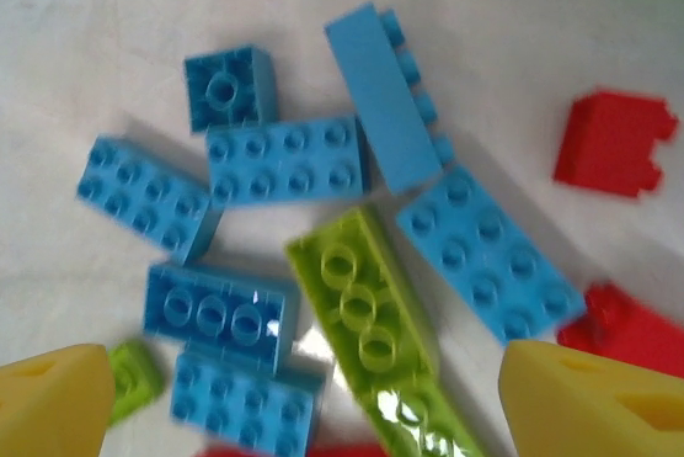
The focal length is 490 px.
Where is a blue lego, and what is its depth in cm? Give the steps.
Position in the image: (380, 73)
Edges: (353, 12), (425, 181)
Size in the image = √((425 - 353)² + (181 - 12)²) = 184 px
Actual size ≈ 6.3 cm
Distance from the camera = focal length · actual size / size in the image = 490 · 6.3 / 184 = 16.8 cm
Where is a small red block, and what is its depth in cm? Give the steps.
Position in the image: (615, 128)
Edges: (605, 192), (630, 94)
Size in the image = √((630 - 605)² + (192 - 94)²) = 101 px
Actual size ≈ 3.0 cm
Distance from the camera = focal length · actual size / size in the image = 490 · 3.0 / 101 = 14.6 cm
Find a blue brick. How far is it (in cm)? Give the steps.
Position in the image: (459, 229)
Edges: (427, 192), (548, 327)
Size in the image = √((548 - 427)² + (327 - 192)²) = 181 px
Actual size ≈ 6.1 cm
Distance from the camera = focal length · actual size / size in the image = 490 · 6.1 / 181 = 16.5 cm
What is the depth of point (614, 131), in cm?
14.5
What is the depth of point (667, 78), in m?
0.165
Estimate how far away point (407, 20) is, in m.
0.191
